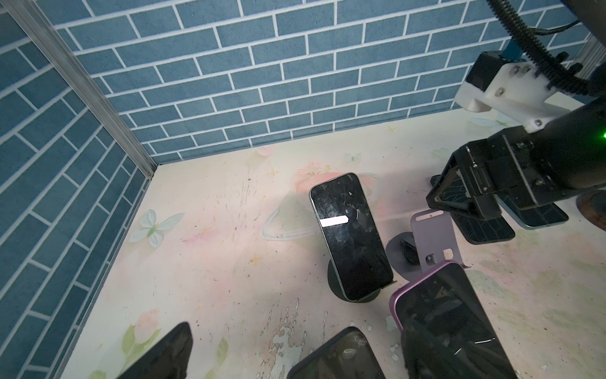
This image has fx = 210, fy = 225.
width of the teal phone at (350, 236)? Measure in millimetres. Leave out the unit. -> 70
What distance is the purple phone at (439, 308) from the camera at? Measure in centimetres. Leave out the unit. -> 17
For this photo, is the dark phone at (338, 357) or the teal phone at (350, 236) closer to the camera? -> dark phone
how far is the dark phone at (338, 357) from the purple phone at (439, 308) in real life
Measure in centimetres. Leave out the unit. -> 9
